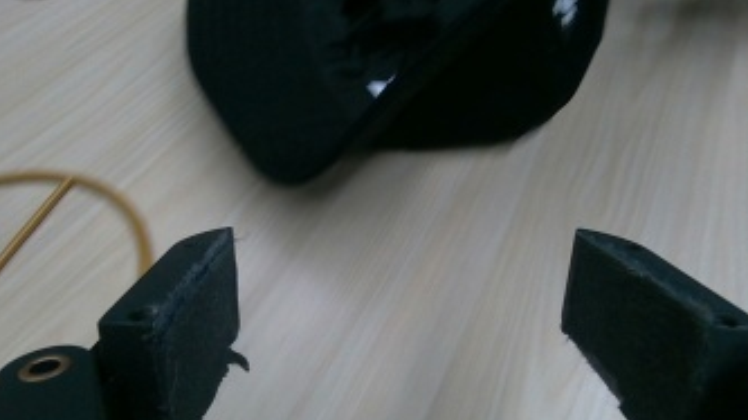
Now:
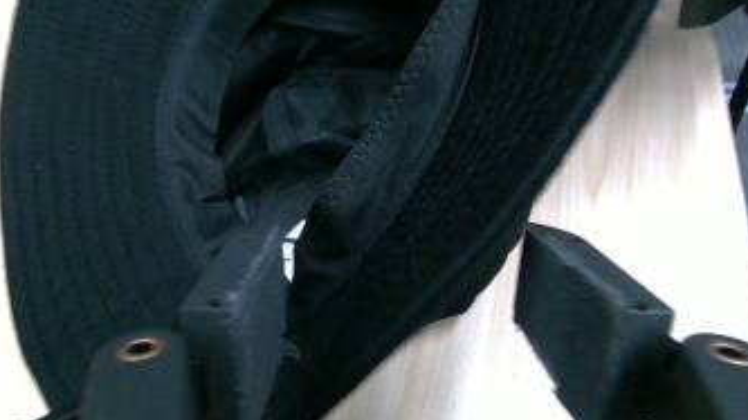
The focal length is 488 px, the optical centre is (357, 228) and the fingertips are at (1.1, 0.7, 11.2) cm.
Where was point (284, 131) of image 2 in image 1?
[398, 7]
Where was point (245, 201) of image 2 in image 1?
[359, 52]
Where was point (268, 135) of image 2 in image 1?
[385, 9]
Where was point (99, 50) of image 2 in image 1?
out of view
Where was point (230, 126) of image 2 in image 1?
[357, 1]
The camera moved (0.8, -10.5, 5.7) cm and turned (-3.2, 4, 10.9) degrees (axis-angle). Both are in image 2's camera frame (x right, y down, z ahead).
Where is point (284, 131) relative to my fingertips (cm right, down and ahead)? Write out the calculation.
Same point in image 1: (398, 7)
Lens distortion: small
Without the rotation = (398, 7) rotated by (3.2, -4, -10.9) degrees = (318, -27)
Shift in y = -27 - 131 = -158 px
Pixels from centre = -27 - 228 = -255 px
Depth = (focal length · move down - pixels from centre · move ahead) / shift = (488 · (-10.5) - (-255) · 5.7) / (-158) = (-5124 - (-1453.5)) / (-158) = -3670.5 / (-158) = 23.2 cm
Right of the camera = (x - centre x) · depth / focal length = (284 - 357) · 23.2 / 488 = -3.5 cm
Down from the camera = (y - centre y) · depth / focal length = (131 - 228) · 23.2 / 488 = -4.6 cm
From the fingertips = (right, down, depth) - fingertips = (-3.5, -4.6, 23.2) - (1.1, 0.7, 11.2) = (-4.6, -5.3, 12.0) cm
Between the fingers? no
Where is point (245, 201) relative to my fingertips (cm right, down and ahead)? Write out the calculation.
Same point in image 1: (359, 52)
Lens distortion: small
Without the rotation = (359, 52) rotated by (3.2, -4, -10.9) degrees = (288, 26)
Shift in y = 26 - 201 = -175 px
Pixels from centre = 26 - 228 = -202 px
Depth = (focal length · move down - pixels from centre · move ahead) / shift = (488 · (-10.5) - (-202) · 5.7) / (-175) = (-5124 - (-1151.4)) / (-175) = -3972.6 / (-175) = 22.7 cm
Right of the camera = (x - centre x) · depth / focal length = (245 - 357) · 22.7 / 488 = -5.2 cm
Down from the camera = (y - centre y) · depth / focal length = (201 - 228) · 22.7 / 488 = -1.3 cm
From the fingertips = (right, down, depth) - fingertips = (-5.2, -1.3, 22.7) - (1.1, 0.7, 11.2) = (-6.3, -2.0, 11.5) cm
Between the fingers? no
